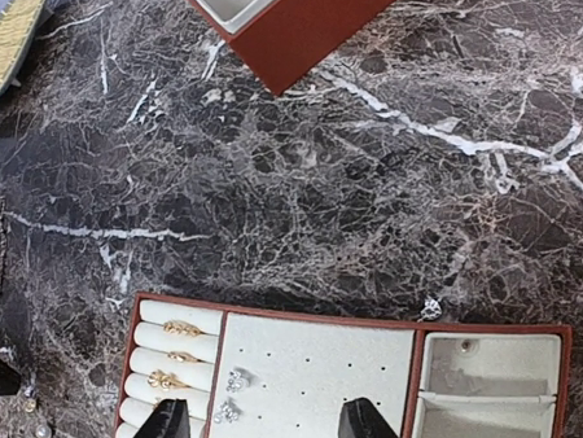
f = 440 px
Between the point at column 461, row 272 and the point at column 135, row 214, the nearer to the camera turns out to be the point at column 461, row 272.
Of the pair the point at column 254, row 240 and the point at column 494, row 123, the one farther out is the point at column 254, row 240.
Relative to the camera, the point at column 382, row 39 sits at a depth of 24.3cm.
